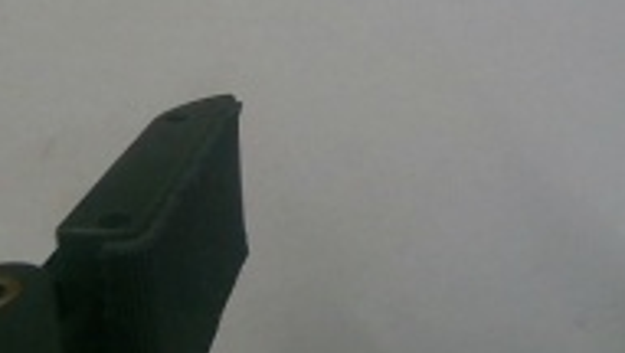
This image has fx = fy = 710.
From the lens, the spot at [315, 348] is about 15.0cm away.
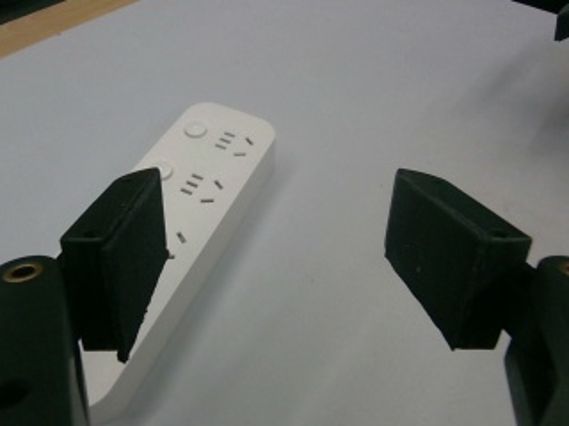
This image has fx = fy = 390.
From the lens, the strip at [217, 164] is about 24.0cm away.
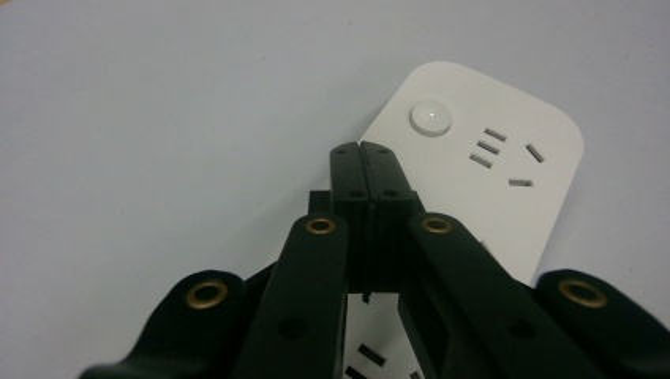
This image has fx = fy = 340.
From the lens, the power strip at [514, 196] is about 11.0cm away.
